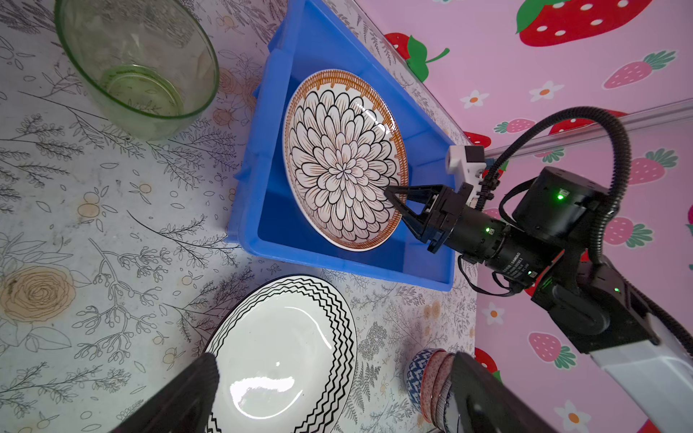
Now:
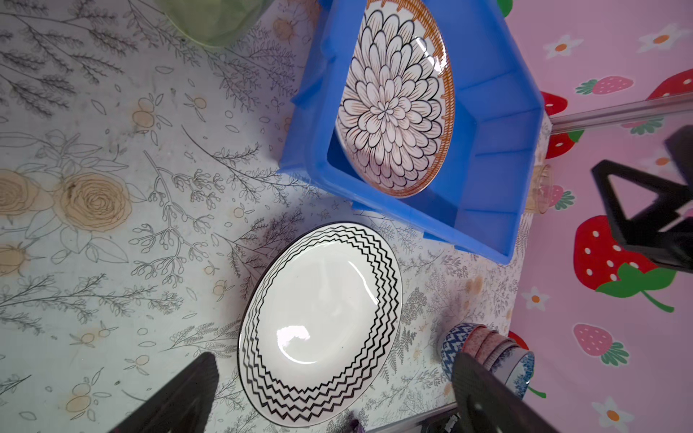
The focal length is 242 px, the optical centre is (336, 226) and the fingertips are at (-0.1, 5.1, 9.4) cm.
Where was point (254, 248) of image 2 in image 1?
[204, 311]
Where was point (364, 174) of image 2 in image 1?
[324, 229]
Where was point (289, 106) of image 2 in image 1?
[232, 179]
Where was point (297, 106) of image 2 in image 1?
[238, 180]
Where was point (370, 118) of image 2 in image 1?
[329, 178]
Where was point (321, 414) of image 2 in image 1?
out of view
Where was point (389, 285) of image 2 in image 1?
[343, 325]
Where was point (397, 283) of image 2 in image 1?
[350, 322]
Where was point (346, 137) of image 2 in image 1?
[305, 197]
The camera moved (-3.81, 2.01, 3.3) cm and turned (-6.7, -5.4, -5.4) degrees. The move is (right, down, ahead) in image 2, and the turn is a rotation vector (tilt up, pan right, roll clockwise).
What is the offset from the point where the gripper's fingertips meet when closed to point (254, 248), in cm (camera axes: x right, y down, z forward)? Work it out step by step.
In image 1: (204, 311)
Lens distortion: small
Without the rotation = (204, 311) rotated by (6.7, 5.4, 5.4) degrees = (230, 267)
Shift in x = 230 - 254 = -24 px
Pixels from centre = 230 - 336 = -106 px
Depth = (focal length * move right - pixels from centre * move ahead) / shift = (242 * (-3.81) - (-106) * 3.3) / (-24) = (-922.02 - (-349.8)) / (-24) = -572.22 / (-24) = 23.8 cm
Right of the camera ~ -8.0 cm
Down from the camera ~ 2.0 cm
From the fingertips = (right, down, depth) - fingertips = (-8.0, 2.0, 23.8) - (-0.1, 5.1, 9.4) = (-7.9, -3.1, 14.4) cm
Between the fingers? no
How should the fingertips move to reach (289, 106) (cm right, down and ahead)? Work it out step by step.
In image 1: (232, 179)
Lens distortion: small, but non-square pixels can throw off triangulation
Estimated depth ~ 24.5 cm
Right of the camera ~ -4.8 cm
Down from the camera ~ -11.4 cm
From the fingertips = (right, down, depth) - fingertips = (-4.8, -11.4, 24.5) - (-0.1, 5.1, 9.4) = (-4.7, -16.5, 15.1) cm
Between the fingers? no
